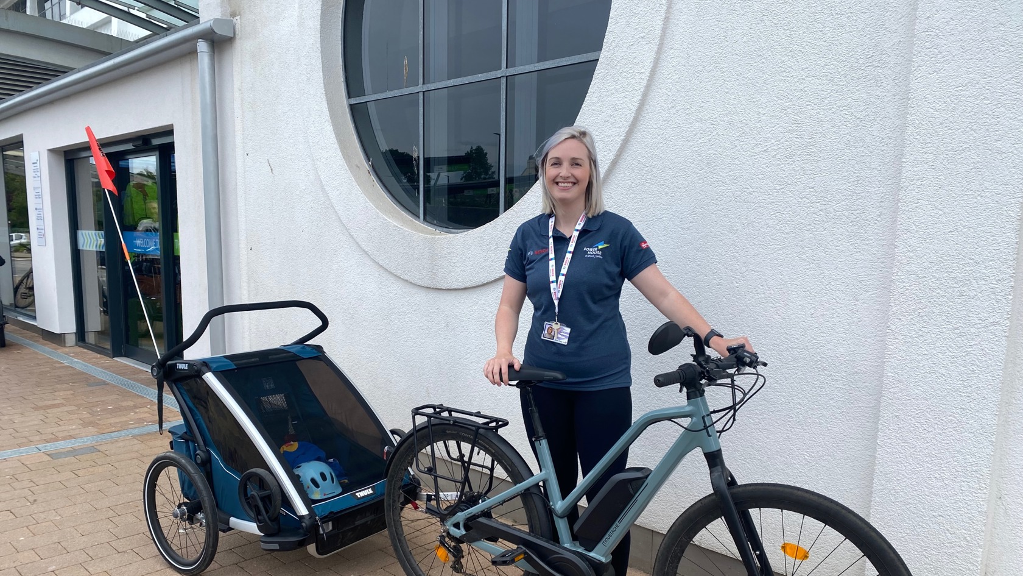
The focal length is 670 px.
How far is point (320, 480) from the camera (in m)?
2.953
